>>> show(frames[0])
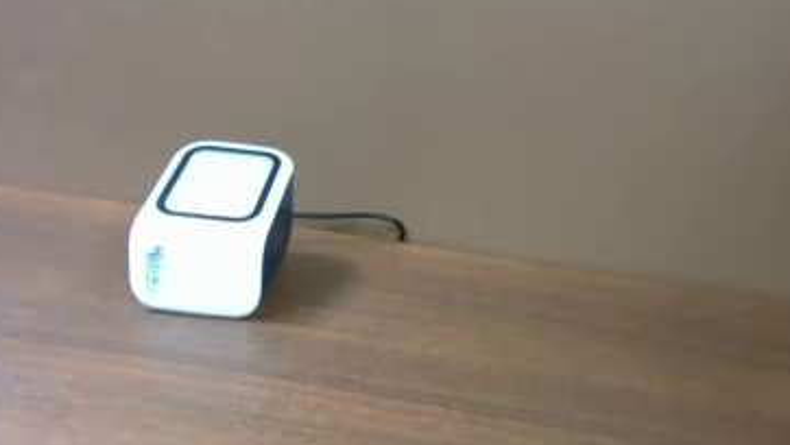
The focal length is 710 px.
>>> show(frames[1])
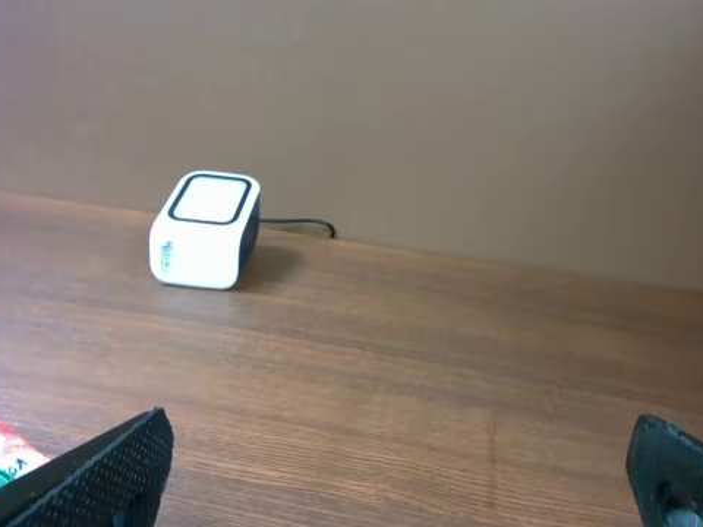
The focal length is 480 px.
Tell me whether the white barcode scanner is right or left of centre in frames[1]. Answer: left
